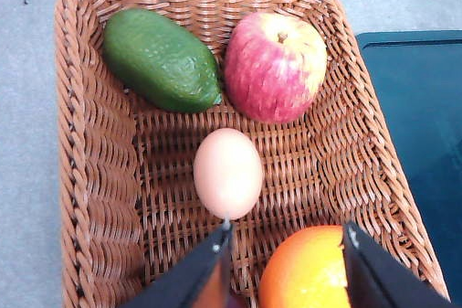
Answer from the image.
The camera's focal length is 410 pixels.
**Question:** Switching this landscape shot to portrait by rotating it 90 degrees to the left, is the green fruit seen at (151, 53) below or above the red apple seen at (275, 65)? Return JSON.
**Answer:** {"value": "below"}

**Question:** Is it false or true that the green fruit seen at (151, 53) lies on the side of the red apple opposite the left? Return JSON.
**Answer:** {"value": "false"}

